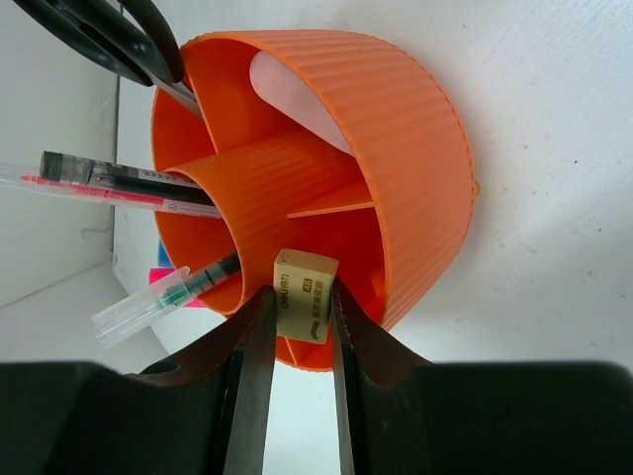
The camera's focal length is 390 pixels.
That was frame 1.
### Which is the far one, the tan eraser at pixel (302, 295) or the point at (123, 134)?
the point at (123, 134)

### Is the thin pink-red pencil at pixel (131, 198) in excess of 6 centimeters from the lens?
yes

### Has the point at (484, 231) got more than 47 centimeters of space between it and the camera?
no

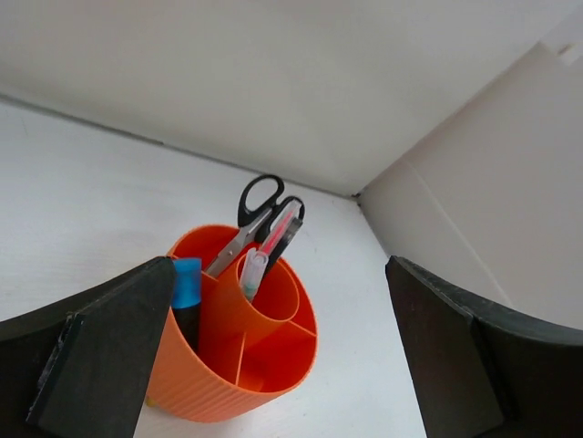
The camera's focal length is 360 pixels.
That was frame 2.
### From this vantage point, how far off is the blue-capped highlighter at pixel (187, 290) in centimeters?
about 25.8 centimeters

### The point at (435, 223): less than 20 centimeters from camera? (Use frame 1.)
yes

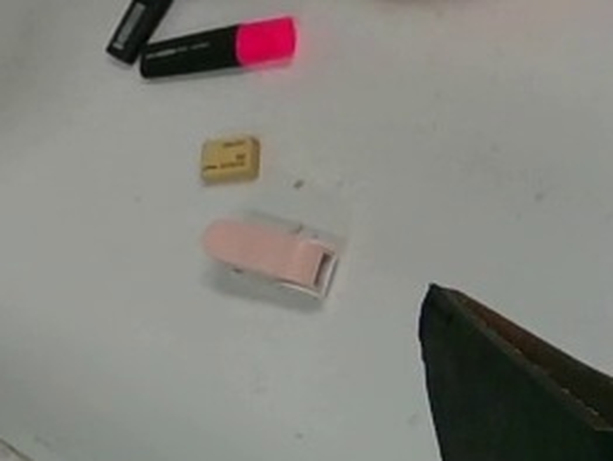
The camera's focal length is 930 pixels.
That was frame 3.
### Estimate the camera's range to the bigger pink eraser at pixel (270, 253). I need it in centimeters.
about 47.3 centimeters

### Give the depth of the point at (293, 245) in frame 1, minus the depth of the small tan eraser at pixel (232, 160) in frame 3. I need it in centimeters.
-37.5 centimeters

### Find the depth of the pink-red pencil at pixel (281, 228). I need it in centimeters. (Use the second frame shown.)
about 28.7 centimeters

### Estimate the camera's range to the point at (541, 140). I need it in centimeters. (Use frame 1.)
about 16.5 centimeters

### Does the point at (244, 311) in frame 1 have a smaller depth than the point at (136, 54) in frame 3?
yes

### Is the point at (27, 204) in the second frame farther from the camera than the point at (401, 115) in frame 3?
no

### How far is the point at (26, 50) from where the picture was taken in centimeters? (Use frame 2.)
about 34.6 centimeters

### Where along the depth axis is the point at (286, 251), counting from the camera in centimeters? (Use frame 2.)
about 53.4 centimeters

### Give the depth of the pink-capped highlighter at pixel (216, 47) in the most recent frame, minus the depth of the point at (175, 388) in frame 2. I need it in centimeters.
30.4 centimeters

